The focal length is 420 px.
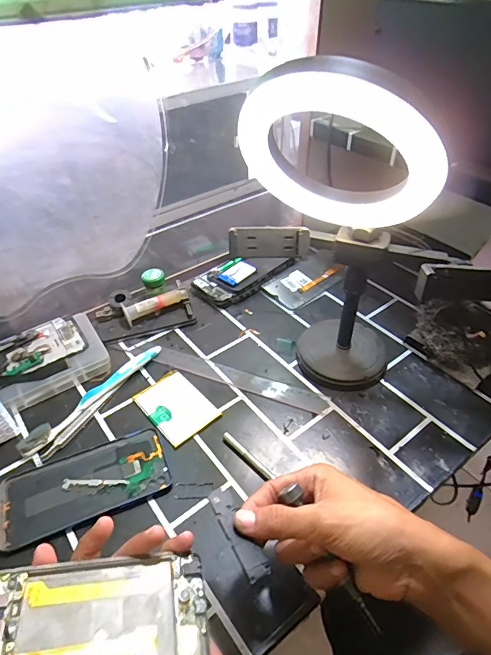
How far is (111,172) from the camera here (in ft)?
1.635

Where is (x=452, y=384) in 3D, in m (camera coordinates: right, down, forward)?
(0.239, 0.066, 0.487)

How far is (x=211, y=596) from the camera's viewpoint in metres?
0.333

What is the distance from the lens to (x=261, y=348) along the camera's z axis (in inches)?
21.08

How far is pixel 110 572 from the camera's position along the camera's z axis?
0.902 ft

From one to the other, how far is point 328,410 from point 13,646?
327mm

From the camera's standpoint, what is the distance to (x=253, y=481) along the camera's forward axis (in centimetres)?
40.2

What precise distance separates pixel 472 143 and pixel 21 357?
54.6 cm

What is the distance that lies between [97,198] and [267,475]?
1.213 ft

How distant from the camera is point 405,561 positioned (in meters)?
0.270

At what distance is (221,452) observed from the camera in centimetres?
42.6

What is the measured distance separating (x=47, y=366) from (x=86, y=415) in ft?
0.251

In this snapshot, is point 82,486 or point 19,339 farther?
point 19,339

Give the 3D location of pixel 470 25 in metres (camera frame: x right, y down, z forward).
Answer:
(0.207, -0.278, 0.386)

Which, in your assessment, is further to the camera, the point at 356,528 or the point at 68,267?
the point at 68,267

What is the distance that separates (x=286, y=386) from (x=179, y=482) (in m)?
0.160

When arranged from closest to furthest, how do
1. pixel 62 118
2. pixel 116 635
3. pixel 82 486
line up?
pixel 116 635, pixel 82 486, pixel 62 118

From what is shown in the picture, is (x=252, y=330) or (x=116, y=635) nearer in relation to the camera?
(x=116, y=635)

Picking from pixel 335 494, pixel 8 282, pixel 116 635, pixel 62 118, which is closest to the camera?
pixel 116 635

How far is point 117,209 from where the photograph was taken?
1.726 feet

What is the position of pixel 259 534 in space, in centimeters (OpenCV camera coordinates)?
(0.9, 13.9, 28.2)

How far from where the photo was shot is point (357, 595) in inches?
11.48

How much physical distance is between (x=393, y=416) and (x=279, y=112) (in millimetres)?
323
